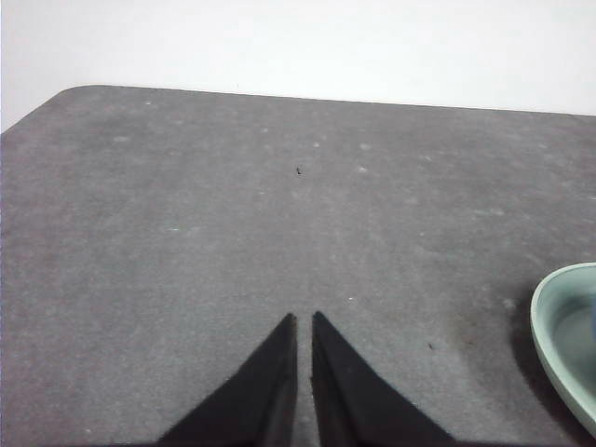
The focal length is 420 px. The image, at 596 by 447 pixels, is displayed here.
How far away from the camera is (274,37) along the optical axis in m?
0.658

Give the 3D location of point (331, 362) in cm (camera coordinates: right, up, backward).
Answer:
(0.6, -3.0, -9.1)

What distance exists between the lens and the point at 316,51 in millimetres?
674

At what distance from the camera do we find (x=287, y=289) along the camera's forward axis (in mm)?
312

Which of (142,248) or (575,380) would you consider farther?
(142,248)

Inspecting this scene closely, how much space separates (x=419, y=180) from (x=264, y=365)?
1.402 feet

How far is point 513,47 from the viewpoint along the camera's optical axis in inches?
27.36

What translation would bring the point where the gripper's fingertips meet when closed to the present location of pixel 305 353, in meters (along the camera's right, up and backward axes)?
(0.000, -0.051, -0.140)

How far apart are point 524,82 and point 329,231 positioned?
0.557 m

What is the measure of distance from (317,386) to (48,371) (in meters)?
0.202

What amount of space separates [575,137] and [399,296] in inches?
20.74

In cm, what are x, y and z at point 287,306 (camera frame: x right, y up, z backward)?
(-1.2, -5.8, -29.6)

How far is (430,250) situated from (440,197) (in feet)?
0.349

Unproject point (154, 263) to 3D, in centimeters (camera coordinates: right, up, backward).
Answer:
(-11.5, -3.0, -32.3)

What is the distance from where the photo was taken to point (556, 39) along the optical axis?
692 millimetres

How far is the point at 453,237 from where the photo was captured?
0.390 m

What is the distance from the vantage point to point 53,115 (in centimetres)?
55.5

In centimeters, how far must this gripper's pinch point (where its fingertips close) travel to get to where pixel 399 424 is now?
5.5

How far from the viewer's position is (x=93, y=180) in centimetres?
42.2

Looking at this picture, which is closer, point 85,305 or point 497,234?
point 85,305

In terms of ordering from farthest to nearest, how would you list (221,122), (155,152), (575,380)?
(221,122)
(155,152)
(575,380)

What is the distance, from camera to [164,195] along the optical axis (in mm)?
409

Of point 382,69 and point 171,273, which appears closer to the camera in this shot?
point 171,273

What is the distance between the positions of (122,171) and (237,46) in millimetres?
323

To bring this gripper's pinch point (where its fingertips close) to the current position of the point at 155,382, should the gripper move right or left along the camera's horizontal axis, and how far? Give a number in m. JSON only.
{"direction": "left", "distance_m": 0.085}

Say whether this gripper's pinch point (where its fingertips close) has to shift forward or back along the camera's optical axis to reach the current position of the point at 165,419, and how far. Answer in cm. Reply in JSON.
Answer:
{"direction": "forward", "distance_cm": 9.7}

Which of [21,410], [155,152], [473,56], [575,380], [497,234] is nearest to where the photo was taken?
[21,410]
